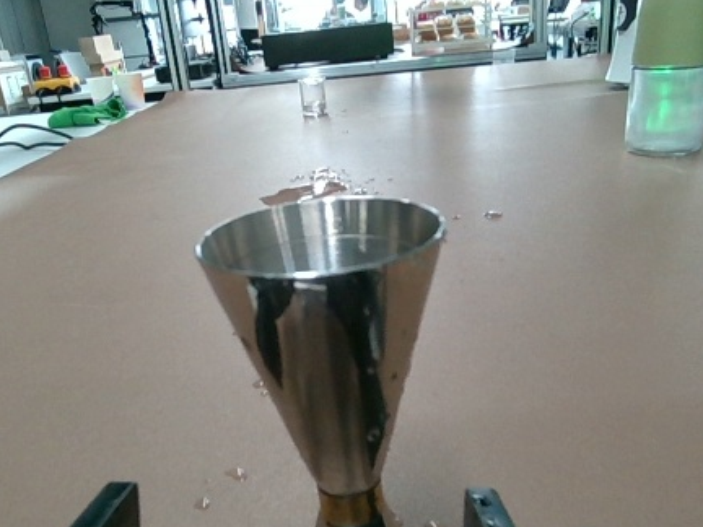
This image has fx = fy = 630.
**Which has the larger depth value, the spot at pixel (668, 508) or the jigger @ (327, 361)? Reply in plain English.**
Looking at the spot at pixel (668, 508) and the jigger @ (327, 361), the one further back is the spot at pixel (668, 508).

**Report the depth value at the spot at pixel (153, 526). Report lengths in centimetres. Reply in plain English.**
In camera coordinates, the spot at pixel (153, 526) has a depth of 21.2 centimetres.

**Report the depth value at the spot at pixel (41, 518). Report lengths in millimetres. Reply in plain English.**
The depth of the spot at pixel (41, 518) is 220 millimetres.

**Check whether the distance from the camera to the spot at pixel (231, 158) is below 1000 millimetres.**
Yes.

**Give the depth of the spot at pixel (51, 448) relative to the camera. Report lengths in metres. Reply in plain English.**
The spot at pixel (51, 448) appears at a camera distance of 0.260 metres.

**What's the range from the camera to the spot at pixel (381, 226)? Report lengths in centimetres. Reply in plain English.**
Relative to the camera, the spot at pixel (381, 226) sits at a depth of 13.5 centimetres.

